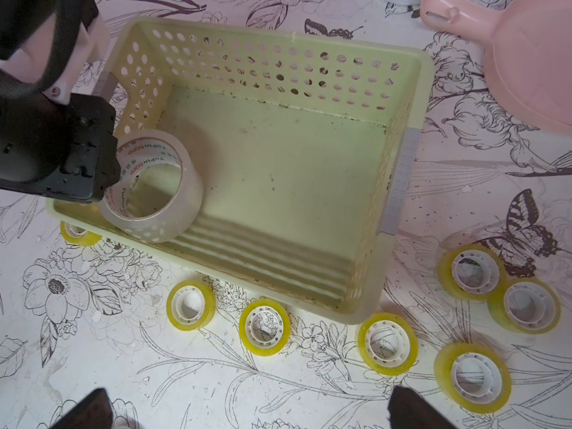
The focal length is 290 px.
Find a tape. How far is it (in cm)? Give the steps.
Pixel: (471, 372)
Opposite edges: (455, 402), (491, 350)
Apparent span = √((491 − 455)² + (402 − 350)²) = 63 px
Real span ≈ 4.9 cm
Depth = focal length × real span ÷ apparent span = 290 × 4.9 ÷ 63 = 22.6 cm
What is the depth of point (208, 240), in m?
0.317
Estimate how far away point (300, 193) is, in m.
0.309
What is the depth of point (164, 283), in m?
0.319
